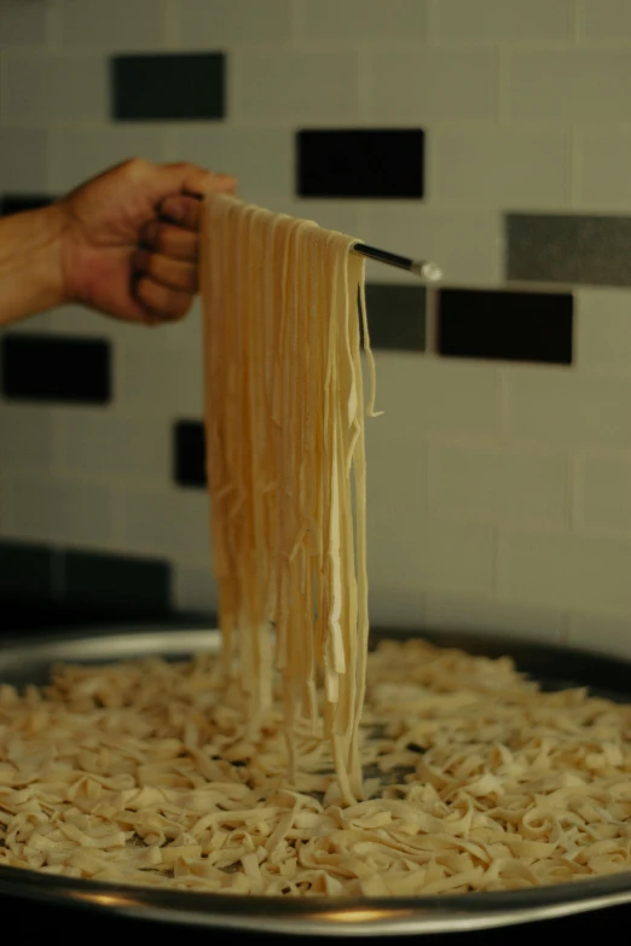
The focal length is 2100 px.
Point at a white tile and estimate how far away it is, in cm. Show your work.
Pixel: (495, 617)
Edges: (427, 609), (566, 627)
Span in the image = √((566 - 427)² + (627 - 609)²) = 140 px
Real span ≈ 13.1 cm
Distance = focal length × real span / span in the image = 2100 × 13.1 / 140 = 196.5 cm
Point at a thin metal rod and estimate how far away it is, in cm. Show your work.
Pixel: (400, 262)
Edges: (353, 247), (441, 276)
Span in the image = √((441 - 353)² + (276 - 247)²) = 93 px
Real span ≈ 5.9 cm
Distance = focal length × real span / span in the image = 2100 × 5.9 / 93 = 133.2 cm
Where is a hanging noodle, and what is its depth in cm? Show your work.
Pixel: (288, 466)
Edges: (264, 210), (351, 800)
Span in the image = √((351 - 264)² + (800 - 210)²) = 596 px
Real span ≈ 43.0 cm
Distance = focal length × real span / span in the image = 2100 × 43.0 / 596 = 151.5 cm
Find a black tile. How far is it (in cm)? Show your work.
Pixel: (505, 325)
Edges: (438, 320), (571, 330)
Span in the image = √((571 - 438)² + (330 - 320)²) = 133 px
Real span ≈ 12.0 cm
Distance = focal length × real span / span in the image = 2100 × 12.0 / 133 = 189.5 cm
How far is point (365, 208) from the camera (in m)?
1.93
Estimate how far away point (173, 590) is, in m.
2.12
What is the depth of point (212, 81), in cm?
200.1
